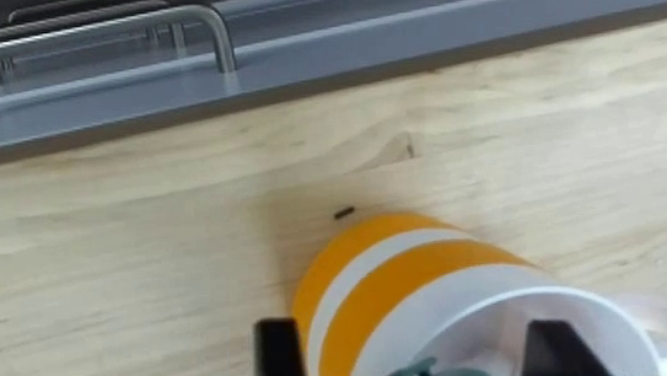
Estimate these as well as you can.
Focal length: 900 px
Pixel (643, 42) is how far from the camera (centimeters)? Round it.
That's 29 centimeters.
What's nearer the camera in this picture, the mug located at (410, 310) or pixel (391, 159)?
The closer one is the mug located at (410, 310).
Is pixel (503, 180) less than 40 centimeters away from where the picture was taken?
Yes
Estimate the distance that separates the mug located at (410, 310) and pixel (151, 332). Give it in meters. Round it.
0.09 meters
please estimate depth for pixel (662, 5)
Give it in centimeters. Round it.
It's 29 centimeters away.
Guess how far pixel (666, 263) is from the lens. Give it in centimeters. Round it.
The camera is 31 centimeters from pixel (666, 263).
